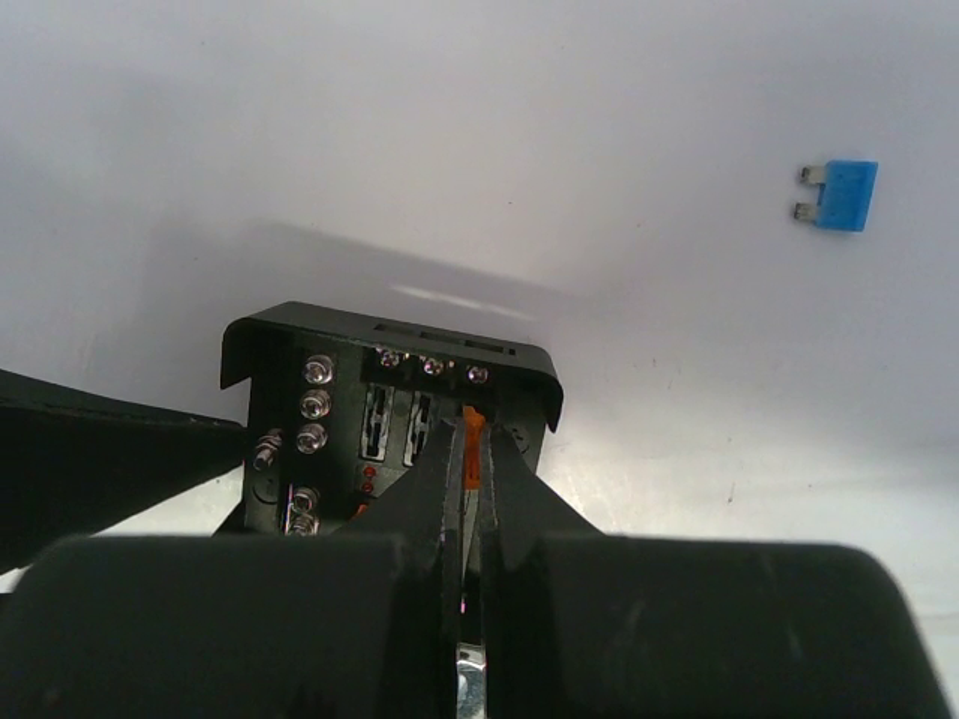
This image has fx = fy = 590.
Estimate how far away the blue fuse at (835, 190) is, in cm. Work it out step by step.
True size ≈ 1.8 cm
Edge pixels: (829, 228), (840, 161)
Size in the image = √((840 - 829)² + (228 - 161)²) = 68 px
Depth = focal length × true size / size in the image = 590 × 1.8 / 68 = 15.6 cm
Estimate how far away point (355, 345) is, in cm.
15.3
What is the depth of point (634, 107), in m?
0.16
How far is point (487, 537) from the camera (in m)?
0.08
